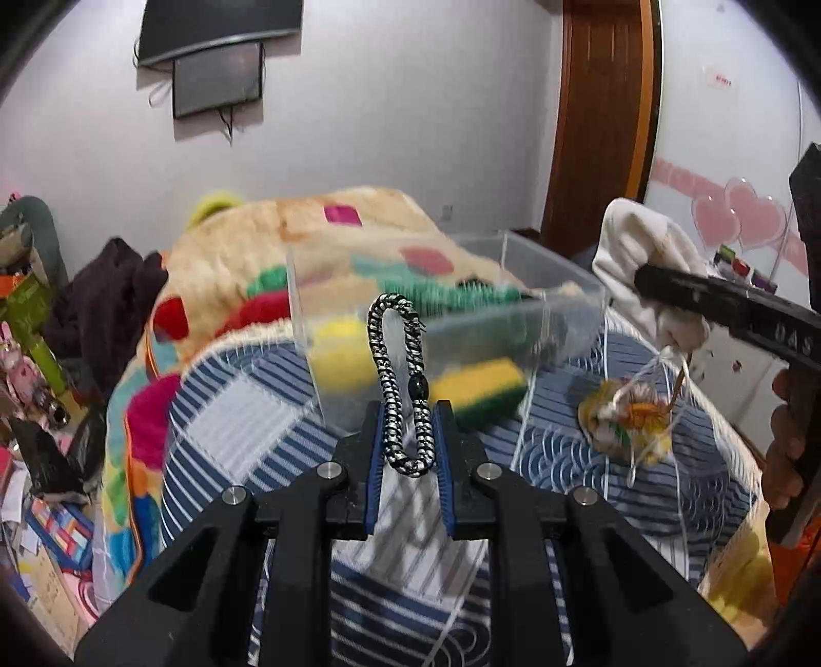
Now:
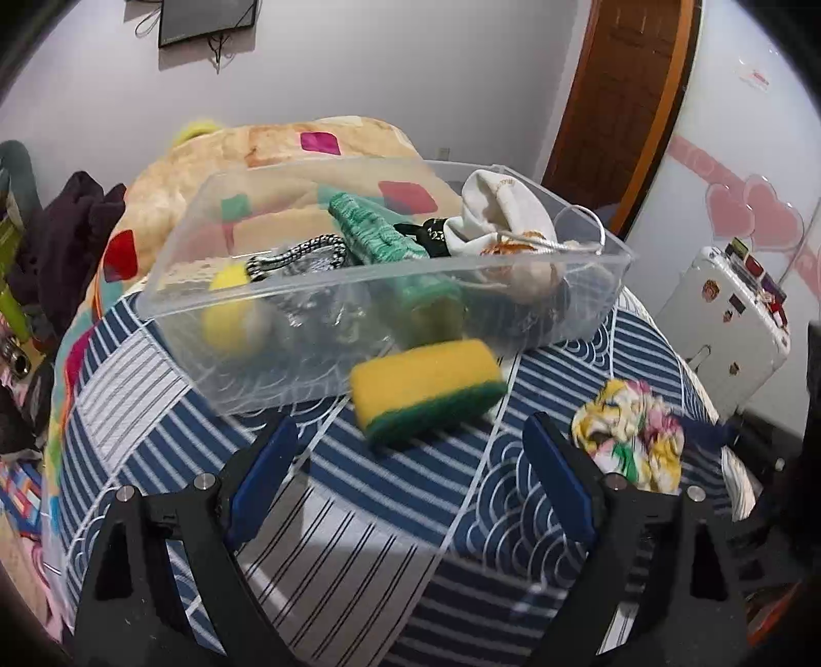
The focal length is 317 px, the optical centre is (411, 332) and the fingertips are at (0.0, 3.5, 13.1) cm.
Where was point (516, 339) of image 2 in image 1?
[531, 360]
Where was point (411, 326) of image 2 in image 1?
[463, 355]
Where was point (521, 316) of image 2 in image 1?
[533, 343]
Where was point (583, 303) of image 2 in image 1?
[577, 331]
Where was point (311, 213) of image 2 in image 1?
[359, 281]
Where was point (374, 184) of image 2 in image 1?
[397, 252]
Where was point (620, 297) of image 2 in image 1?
[608, 322]
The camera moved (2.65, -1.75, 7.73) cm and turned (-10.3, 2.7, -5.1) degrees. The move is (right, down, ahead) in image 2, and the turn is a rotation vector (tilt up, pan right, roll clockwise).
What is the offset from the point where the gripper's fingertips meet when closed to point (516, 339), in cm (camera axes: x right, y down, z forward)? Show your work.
Same point in image 1: (531, 360)
Lens distortion: too large to triangulate
Depth by eye ≈ 17.2 cm
Right of the camera ≈ 5.9 cm
Down from the camera ≈ 0.4 cm
From the fingertips = (right, down, depth) - fingertips = (5.9, 0.4, 17.2) - (0.0, 3.5, 13.1) = (5.9, -3.1, 4.1) cm
Between the fingers? no
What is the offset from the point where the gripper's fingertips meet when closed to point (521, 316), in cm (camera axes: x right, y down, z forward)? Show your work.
Same point in image 1: (533, 343)
Lens distortion: too large to triangulate
Depth by eye ≈ 15.5 cm
Right of the camera ≈ 5.6 cm
Down from the camera ≈ -0.8 cm
From the fingertips = (right, down, depth) - fingertips = (5.6, -0.8, 15.5) - (0.0, 3.5, 13.1) = (5.6, -4.3, 2.4) cm
Between the fingers? no
